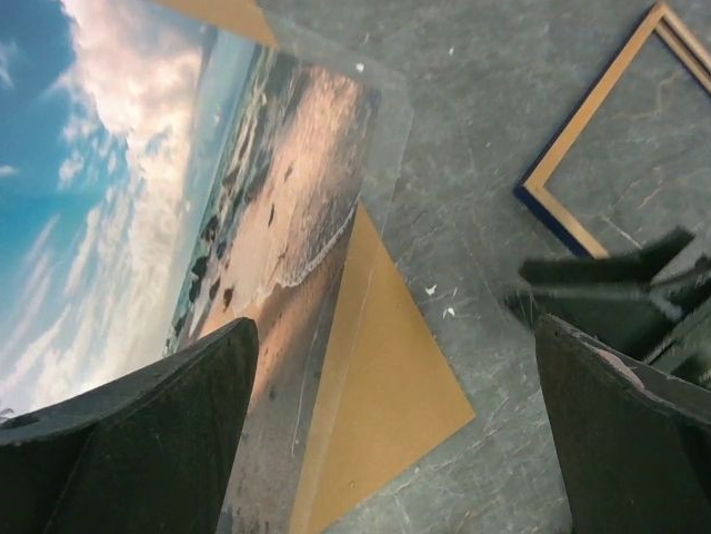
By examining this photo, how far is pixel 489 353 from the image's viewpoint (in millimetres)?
403

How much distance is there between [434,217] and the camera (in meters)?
0.413

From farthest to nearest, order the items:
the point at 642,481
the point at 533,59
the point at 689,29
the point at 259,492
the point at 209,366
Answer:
the point at 689,29, the point at 533,59, the point at 259,492, the point at 209,366, the point at 642,481

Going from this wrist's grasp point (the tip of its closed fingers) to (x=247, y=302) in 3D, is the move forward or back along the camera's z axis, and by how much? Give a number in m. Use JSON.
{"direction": "forward", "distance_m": 0.205}

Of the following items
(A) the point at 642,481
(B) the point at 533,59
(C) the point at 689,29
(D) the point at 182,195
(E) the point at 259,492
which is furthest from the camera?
(C) the point at 689,29

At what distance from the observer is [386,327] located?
1.237 ft

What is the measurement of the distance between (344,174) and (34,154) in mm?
210

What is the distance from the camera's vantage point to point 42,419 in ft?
0.268

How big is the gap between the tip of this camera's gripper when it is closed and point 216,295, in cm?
22.9

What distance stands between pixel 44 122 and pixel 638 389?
1.257 feet

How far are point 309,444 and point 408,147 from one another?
0.255 metres

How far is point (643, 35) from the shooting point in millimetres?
512

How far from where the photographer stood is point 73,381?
31.6 cm

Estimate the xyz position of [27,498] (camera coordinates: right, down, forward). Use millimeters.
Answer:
(-40, 28, 62)

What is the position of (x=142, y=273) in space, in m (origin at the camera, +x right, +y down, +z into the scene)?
(-0.143, 0.004, 0.339)

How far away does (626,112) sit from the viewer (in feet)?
1.654

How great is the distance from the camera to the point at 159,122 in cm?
36.0

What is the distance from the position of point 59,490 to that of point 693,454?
0.088 m

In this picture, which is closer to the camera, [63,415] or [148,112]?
[63,415]

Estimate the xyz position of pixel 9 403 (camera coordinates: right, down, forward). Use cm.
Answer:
(-20.6, 8.2, 30.5)

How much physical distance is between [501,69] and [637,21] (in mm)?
224

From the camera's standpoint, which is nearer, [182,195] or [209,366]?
[209,366]

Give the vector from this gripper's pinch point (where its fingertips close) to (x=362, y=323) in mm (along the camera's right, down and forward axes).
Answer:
(-6, 24, 224)

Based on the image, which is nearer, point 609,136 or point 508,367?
point 508,367

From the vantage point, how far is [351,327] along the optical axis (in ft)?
1.214

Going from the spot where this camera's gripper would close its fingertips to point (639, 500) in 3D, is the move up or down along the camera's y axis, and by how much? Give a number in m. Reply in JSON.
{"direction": "down", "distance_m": 0.023}

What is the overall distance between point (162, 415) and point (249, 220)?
28.2 centimetres
